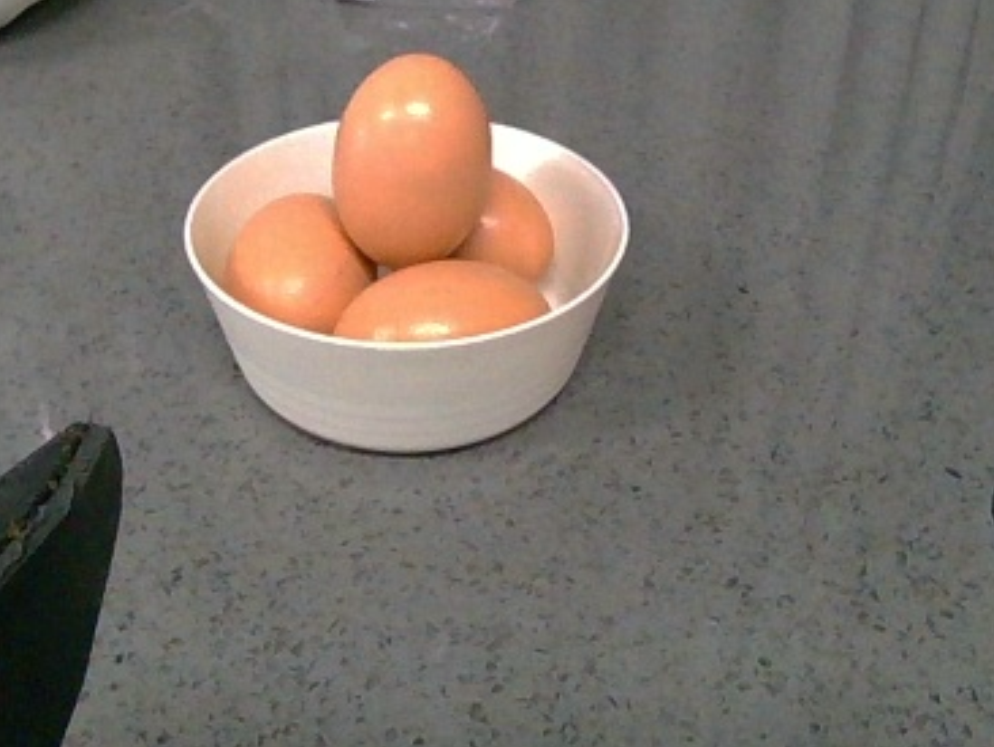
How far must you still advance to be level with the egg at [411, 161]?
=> 168 mm.
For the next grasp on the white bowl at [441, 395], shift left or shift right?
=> Left.
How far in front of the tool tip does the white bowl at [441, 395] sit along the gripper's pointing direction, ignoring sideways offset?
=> 126 mm.
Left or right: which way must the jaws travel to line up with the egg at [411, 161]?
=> Left.
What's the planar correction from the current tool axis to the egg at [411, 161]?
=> Left: 19 mm and down: 55 mm.
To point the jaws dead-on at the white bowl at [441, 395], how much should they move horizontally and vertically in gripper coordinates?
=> Left: 11 mm and down: 96 mm.
